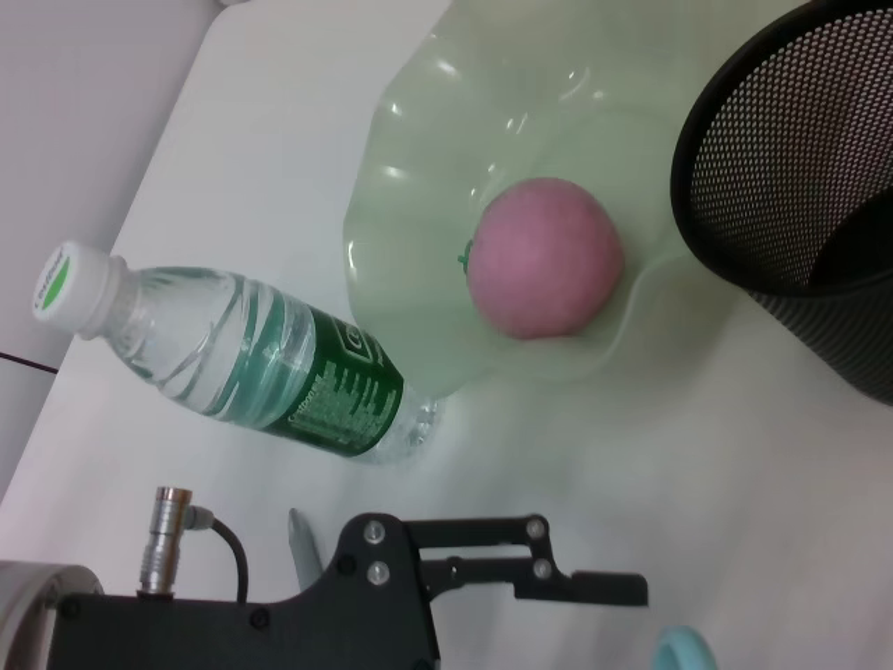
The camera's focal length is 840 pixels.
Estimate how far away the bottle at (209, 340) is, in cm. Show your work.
True span ~ 17.9 cm
Edge pixels: (37, 283), (435, 416)
Span in pixels = sqrt((435 - 37)**2 + (416 - 283)**2) = 420 px
Depth = focal length * true span / span in pixels = 840 * 17.9 / 420 = 35.8 cm
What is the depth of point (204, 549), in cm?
49.7
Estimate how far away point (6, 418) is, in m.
0.739
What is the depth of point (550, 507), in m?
0.346
